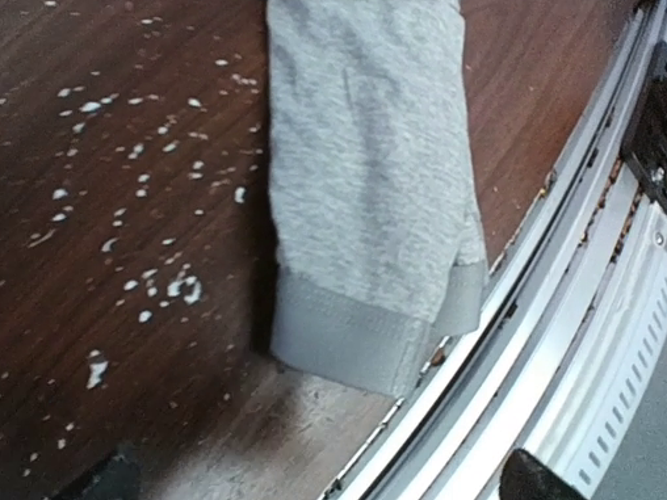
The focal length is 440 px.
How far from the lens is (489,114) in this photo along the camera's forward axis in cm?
23.0

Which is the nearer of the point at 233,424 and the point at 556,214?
the point at 233,424

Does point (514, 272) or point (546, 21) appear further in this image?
point (546, 21)

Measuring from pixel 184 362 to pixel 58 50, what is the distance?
15.0 centimetres

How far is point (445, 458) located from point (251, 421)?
95 mm

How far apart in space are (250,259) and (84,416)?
0.093 meters

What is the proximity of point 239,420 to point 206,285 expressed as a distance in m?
0.056

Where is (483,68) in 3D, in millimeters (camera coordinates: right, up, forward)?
(89, 106, 236)

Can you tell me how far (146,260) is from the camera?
0.530 feet

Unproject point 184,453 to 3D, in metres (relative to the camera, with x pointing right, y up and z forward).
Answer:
(-0.058, -0.080, 0.154)

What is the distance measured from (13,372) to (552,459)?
267 mm

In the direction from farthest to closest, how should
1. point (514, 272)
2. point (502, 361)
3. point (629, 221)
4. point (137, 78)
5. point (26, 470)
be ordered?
point (629, 221)
point (514, 272)
point (502, 361)
point (137, 78)
point (26, 470)

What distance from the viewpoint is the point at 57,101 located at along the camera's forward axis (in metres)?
0.157

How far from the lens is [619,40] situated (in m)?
0.305

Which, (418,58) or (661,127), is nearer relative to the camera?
(418,58)

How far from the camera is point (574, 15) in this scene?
0.936ft

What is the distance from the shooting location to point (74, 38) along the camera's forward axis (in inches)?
6.39

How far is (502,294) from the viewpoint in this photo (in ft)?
0.741

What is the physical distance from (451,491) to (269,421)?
9.9 cm

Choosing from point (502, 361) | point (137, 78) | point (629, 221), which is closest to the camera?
point (137, 78)

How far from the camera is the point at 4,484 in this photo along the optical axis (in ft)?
0.414

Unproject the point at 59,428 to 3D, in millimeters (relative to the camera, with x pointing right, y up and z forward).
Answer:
(-106, -70, 139)

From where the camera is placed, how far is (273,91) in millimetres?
182
